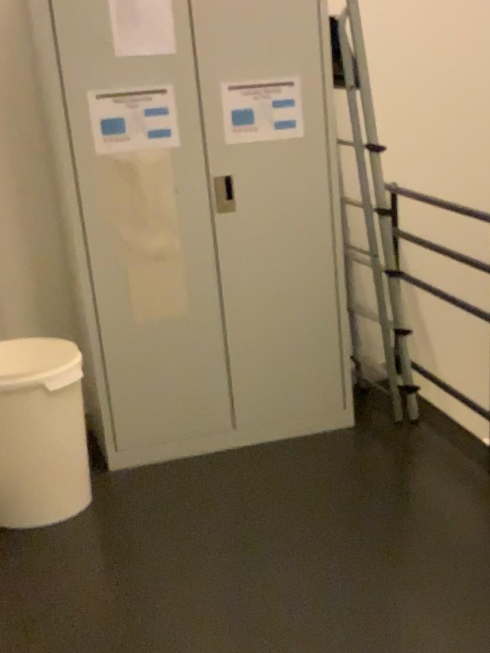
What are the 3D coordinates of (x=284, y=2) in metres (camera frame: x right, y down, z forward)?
(0.14, -1.14, 3.85)

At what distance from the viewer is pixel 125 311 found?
392cm

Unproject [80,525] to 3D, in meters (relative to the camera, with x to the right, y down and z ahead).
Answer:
(-0.56, 0.68, 3.65)

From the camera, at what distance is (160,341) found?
4006 millimetres

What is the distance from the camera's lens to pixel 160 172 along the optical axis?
12.6 ft

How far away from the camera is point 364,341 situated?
167 inches

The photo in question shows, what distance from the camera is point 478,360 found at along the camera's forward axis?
395 centimetres

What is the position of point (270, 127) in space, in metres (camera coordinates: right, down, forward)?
(0.09, -0.72, 3.93)

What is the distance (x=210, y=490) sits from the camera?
380 cm

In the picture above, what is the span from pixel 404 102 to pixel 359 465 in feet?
5.36

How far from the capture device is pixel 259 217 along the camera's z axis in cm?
400

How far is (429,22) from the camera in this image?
452cm

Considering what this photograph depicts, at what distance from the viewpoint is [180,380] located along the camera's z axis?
4066 millimetres
